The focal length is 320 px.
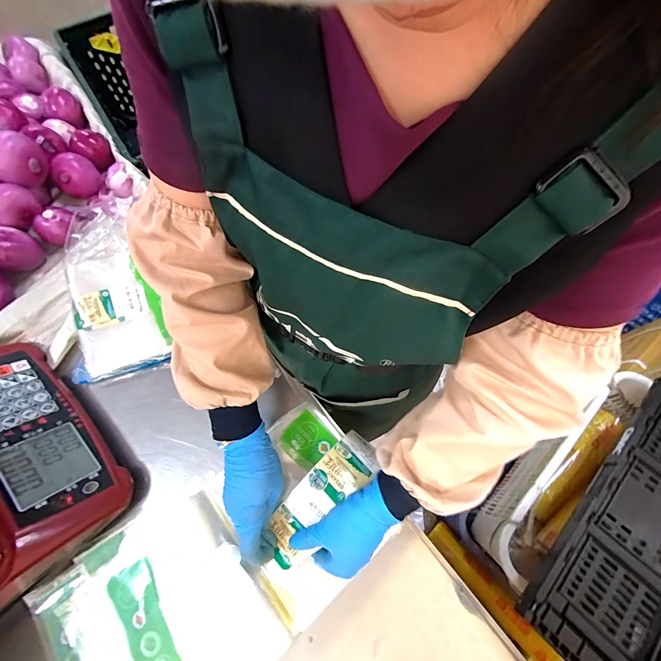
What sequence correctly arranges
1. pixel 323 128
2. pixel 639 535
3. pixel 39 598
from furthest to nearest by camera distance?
pixel 639 535
pixel 39 598
pixel 323 128

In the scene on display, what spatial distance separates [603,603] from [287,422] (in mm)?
637

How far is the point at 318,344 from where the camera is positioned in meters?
0.32

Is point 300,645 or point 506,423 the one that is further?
point 300,645

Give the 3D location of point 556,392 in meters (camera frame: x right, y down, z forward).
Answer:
(0.193, 0.053, 0.274)

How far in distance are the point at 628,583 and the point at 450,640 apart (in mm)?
420

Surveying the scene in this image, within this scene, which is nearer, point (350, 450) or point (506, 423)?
point (506, 423)

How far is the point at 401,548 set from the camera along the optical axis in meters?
0.44

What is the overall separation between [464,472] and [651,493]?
591 mm

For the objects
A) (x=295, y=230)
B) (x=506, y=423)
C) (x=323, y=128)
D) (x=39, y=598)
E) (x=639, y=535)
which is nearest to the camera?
(x=323, y=128)

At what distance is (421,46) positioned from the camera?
154mm

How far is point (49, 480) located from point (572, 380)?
588 millimetres

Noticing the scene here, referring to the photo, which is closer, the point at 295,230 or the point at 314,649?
the point at 295,230

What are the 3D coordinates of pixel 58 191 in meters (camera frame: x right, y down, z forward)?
(-0.565, -0.289, 0.665)

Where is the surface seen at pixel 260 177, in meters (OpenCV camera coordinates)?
(-0.047, -0.103, 0.216)

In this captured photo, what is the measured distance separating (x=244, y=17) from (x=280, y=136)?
56 mm

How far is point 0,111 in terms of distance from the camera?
0.58 metres

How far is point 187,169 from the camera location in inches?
10.00

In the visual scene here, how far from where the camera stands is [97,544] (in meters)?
0.42

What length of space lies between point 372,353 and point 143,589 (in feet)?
1.37

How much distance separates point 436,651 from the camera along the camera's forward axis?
1.287 feet

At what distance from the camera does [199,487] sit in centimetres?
45.7

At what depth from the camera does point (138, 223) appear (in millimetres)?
297
